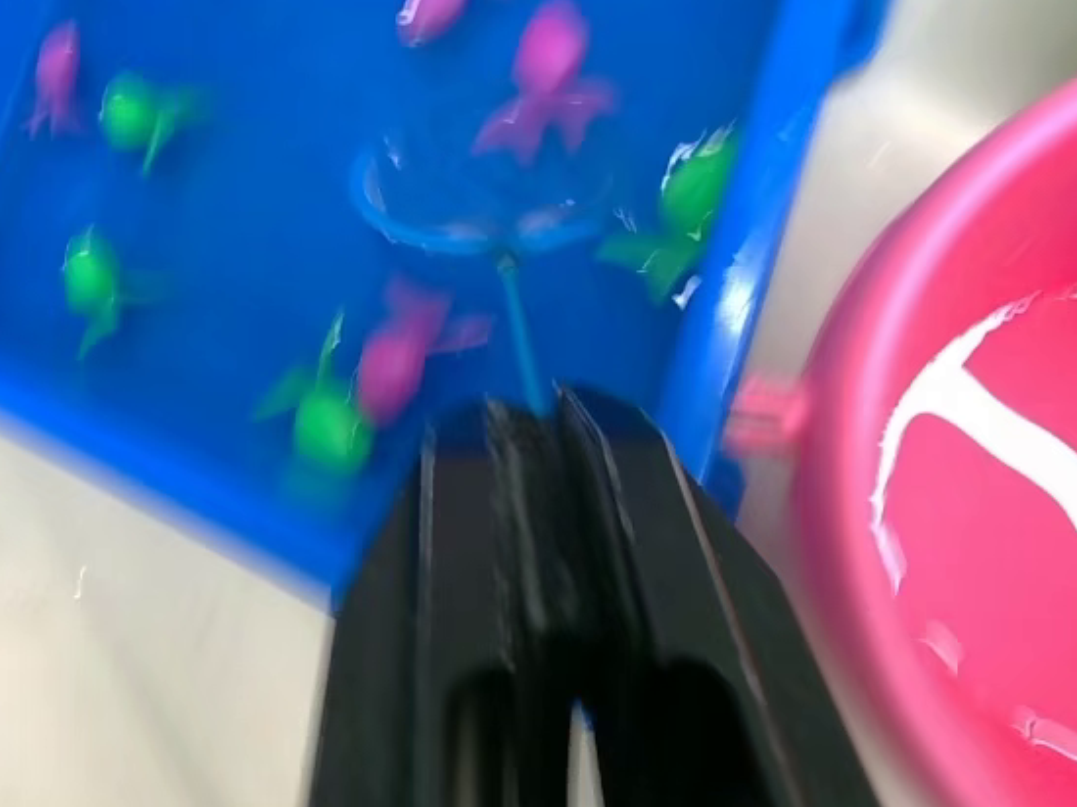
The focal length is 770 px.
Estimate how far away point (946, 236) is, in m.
0.11
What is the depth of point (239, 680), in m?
0.22
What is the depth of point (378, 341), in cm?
19.5
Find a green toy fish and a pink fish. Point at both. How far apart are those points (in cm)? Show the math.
Green toy fish: pixel (333, 433), depth ≈ 19.6 cm
Pink fish: pixel (562, 100), depth ≈ 19.3 cm
Gap in the image plane ≈ 10.3 cm
Depth gap = 19.6 - 19.3 = 0.3 cm
Distance = √(gap in the image plane² + depth gap²) = √(10.3² + 0.3²) = 10.3 cm
